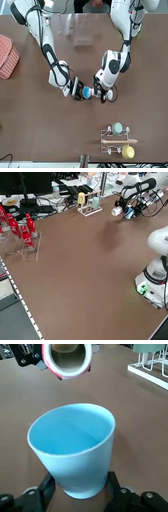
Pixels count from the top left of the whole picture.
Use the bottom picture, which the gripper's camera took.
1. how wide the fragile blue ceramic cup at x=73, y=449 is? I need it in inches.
Roughly 2.8 in.
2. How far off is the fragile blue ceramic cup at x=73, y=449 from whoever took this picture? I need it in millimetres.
It's about 173 mm away.
